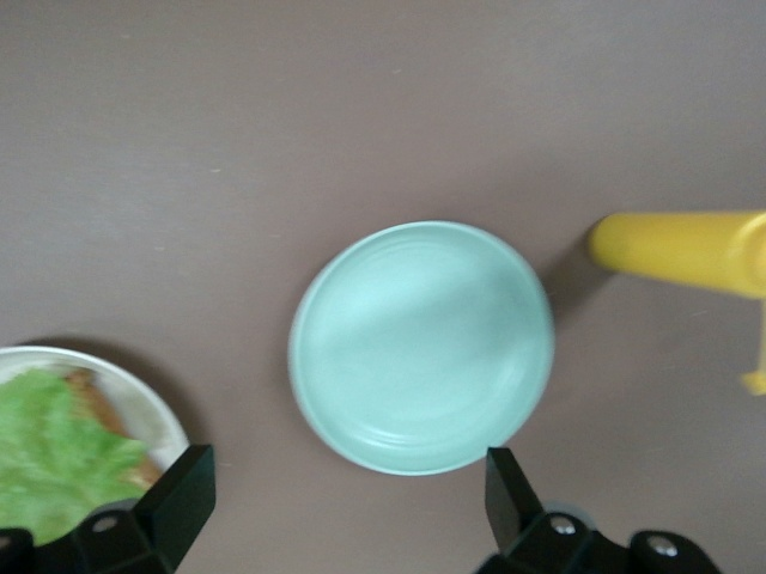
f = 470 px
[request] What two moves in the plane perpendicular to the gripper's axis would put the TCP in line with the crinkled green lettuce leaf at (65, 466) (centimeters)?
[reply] The in-plane displacement from the gripper axis to the crinkled green lettuce leaf at (65, 466) amounts to 20.7 centimeters left and 7.9 centimeters down.
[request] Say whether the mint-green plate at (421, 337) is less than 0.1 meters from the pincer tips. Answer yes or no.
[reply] No
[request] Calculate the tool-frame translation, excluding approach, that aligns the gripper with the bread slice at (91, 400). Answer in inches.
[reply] To line the gripper up with the bread slice at (91, 400) in its own frame, it should move 7.7 inches left and 1.5 inches down.
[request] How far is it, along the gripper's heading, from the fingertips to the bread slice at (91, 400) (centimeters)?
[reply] The fingertips would draw level with the bread slice at (91, 400) after a forward move of 15.9 centimeters.
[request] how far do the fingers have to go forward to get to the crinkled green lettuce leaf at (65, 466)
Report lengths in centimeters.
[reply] Along where the gripper points, the separation between its tips and the crinkled green lettuce leaf at (65, 466) is 14.3 centimeters.
